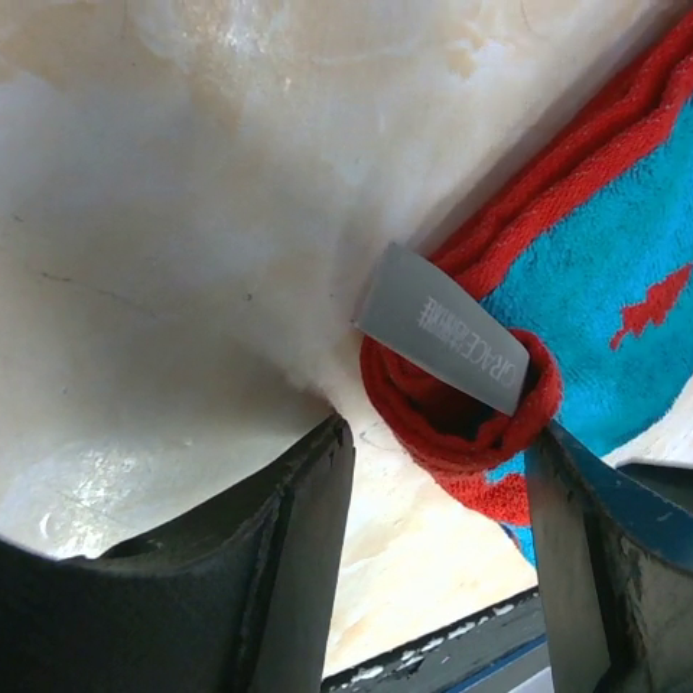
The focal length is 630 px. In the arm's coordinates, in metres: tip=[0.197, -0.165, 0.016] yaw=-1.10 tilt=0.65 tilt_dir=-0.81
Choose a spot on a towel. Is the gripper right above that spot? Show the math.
Towel: pixel (628, 249)
Spot straight below the gripper: (433, 427)
Offset right in the image ~ 0.059 m
Offset up in the image ~ 0.030 m
Image right, in the arm's axes = (cos(yaw), sin(yaw)) = (cos(-1.10), sin(-1.10)) = (0.454, -0.891)
Image up, in the arm's axes = (-sin(yaw), cos(yaw)) = (0.891, 0.454)
Move = offset right * image right + offset up * image up = 0.059 * (0.454, -0.891) + 0.030 * (0.891, 0.454) = (0.054, -0.039) m
Target = tip + move = (0.197, -0.165) + (0.054, -0.039) = (0.251, -0.204) m
Distance to move = sqrt(0.054**2 + (-0.039)**2) = 0.067 m
Lined up (within 0.02 m)? 0.067 >= 0.02, so no
